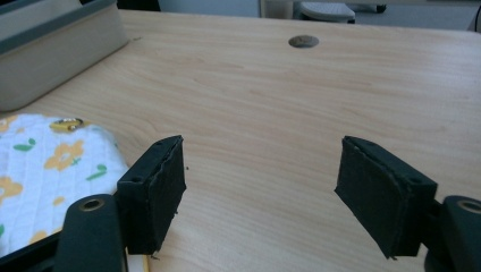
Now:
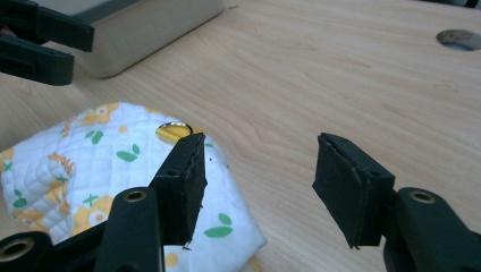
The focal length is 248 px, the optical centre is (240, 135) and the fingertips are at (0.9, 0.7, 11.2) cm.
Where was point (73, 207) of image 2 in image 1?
out of view
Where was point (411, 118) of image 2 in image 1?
[268, 96]
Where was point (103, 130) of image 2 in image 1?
[2, 135]
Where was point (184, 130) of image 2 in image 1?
[75, 123]
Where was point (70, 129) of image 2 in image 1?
out of view
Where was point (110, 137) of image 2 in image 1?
[8, 138]
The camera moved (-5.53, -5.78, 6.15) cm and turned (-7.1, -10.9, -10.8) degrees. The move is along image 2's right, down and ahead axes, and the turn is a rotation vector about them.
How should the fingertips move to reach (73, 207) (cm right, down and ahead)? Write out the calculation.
In image 1: out of view, so can't triangulate
Depth: about 13.3 cm
Right of the camera = (x - centre x) * depth / focal length = (73 - 240) * 13.3 / 248 = -9.0 cm
Down from the camera = (y - centre y) * depth / focal length = (207 - 135) * 13.3 / 248 = 3.9 cm
From the fingertips = (right, down, depth) - fingertips = (-9.0, 3.9, 13.3) - (0.9, 0.7, 11.2) = (-9.9, 3.2, 2.1) cm
Between the fingers? no
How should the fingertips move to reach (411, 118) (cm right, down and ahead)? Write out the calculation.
In image 1: (268, 96)
Lens distortion: small
With the camera's turn undone = (268, 96) rotated by (7.1, 10.9, 10.8) degrees = (329, 72)
Parallax in x = 329 - 411 = -82 px
Pixels from centre = 329 - 240 = 89 px
Depth = (focal length * move right - pixels from centre * move ahead) / parallax = (248 * (-5.53) - 89 * 6.15) / (-82) = (-1371.44 - 547.35) / (-82) = -1918.79 / (-82) = 23.4 cm
Right of the camera: about 16.4 cm
Down from the camera: about -1.7 cm
From the fingertips = (right, down, depth) - fingertips = (16.4, -1.7, 23.4) - (0.9, 0.7, 11.2) = (15.5, -2.4, 12.2) cm
Between the fingers? no
